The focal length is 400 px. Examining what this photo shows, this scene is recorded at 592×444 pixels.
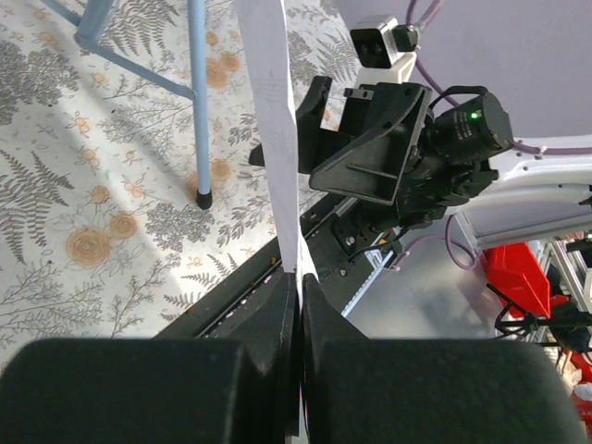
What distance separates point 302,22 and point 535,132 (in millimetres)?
491

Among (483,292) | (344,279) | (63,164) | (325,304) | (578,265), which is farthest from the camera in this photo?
(578,265)

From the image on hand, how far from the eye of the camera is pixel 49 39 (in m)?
0.424

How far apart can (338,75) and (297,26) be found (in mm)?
111

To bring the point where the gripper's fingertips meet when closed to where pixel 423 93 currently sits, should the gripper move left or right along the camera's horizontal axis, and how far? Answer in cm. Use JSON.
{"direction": "right", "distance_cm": 10.1}

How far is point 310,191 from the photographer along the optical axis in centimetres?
61.4

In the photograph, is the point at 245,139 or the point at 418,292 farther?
the point at 418,292

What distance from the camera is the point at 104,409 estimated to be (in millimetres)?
31

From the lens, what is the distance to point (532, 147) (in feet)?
1.479

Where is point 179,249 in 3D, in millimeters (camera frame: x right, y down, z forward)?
(-133, 31, 460)

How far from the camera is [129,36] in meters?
0.484

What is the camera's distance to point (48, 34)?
425 mm

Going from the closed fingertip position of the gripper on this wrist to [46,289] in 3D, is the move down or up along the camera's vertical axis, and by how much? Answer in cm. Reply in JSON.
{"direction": "down", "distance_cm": 4.2}

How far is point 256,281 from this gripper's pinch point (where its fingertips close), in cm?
37.7

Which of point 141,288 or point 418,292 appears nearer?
point 141,288

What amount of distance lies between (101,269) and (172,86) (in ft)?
0.637

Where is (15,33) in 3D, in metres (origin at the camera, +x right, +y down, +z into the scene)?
(-0.283, -0.190, 0.405)

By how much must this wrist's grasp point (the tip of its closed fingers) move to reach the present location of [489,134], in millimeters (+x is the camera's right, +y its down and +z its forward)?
(178, -101, 214)

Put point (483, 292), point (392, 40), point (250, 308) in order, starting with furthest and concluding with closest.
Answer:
point (483, 292) > point (250, 308) > point (392, 40)

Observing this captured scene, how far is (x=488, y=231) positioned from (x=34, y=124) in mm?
877

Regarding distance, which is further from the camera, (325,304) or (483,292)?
(483,292)

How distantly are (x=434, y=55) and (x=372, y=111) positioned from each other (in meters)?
0.533

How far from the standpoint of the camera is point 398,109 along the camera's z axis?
1.051ft

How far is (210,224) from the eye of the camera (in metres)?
0.494

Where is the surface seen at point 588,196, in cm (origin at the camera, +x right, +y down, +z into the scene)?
(39.3, -3.4, 51.9)

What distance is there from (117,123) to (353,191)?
28.9 cm

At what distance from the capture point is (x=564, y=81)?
69.1 centimetres
